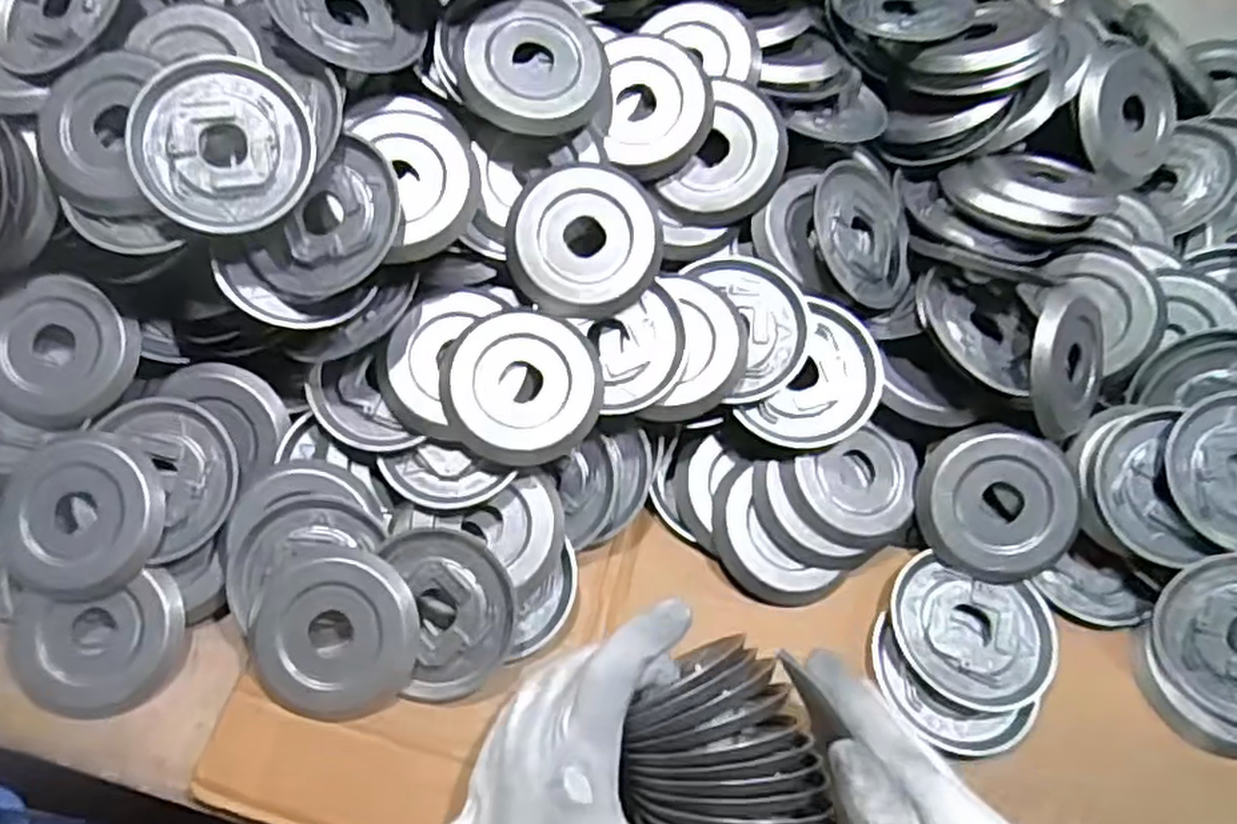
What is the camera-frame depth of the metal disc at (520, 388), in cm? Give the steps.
Edge pixels: (439, 388), (603, 388)
Real size across the view ≈ 8.7 cm
Size in the image = 603 − 439 = 164 px
Focal length ≈ 800 px
Distance from the camera = focal length × real size / size in the image = 800 × 8.7 / 164 = 42.4 cm
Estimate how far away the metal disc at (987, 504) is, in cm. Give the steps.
Edge pixels: (915, 503), (1080, 503)
Real size across the view ≈ 9.0 cm
Size in the image = 1080 − 915 = 165 px
Distance from the camera = focal length × real size / size in the image = 800 × 9.0 / 165 = 43.6 cm
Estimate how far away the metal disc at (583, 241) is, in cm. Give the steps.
Edge pixels: (504, 242), (663, 242)
Real size across the view ≈ 8.7 cm
Size in the image = 663 − 504 = 159 px
Distance from the camera = focal length × real size / size in the image = 800 × 8.7 / 159 = 43.8 cm
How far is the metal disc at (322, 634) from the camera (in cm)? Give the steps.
Edge pixels: (332, 547), (332, 721)
Real size across the view ≈ 8.8 cm
Size in the image = 721 − 547 = 174 px
Distance from the camera = focal length × real size / size in the image = 800 × 8.8 / 174 = 40.5 cm
